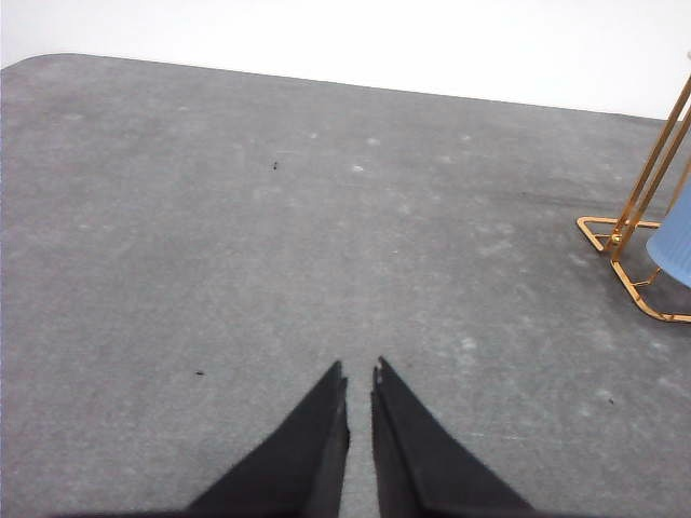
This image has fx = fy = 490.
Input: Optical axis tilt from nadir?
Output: 55°
